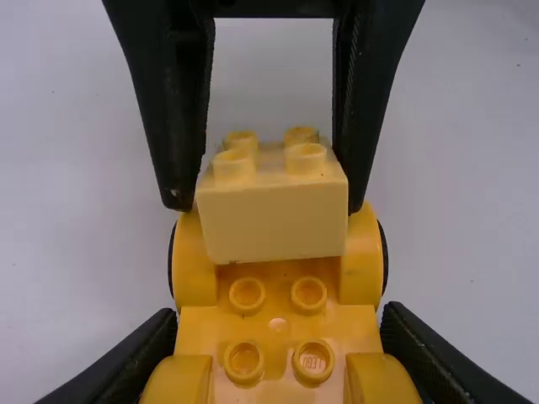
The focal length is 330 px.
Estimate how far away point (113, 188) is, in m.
0.140
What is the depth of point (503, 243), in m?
0.126
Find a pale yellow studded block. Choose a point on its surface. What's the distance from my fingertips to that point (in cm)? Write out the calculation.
Where the fingertips would meet: at (278, 324), depth ~ 9.5 cm
Pale yellow studded block: at (274, 215), depth ~ 7.5 cm
Ahead = object depth - fingertip depth = 7.5 - 9.5 = -2.0 cm
Right of the fingertips ~ -0.1 cm
Down from the fingertips ~ -3.2 cm
Straight-line distance = sqrt(ahead**2 + right**2 + down**2) = sqrt((-2.0)**2 + (-0.1)**2 + (-3.2)**2) = 3.8 cm
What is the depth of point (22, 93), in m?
0.182
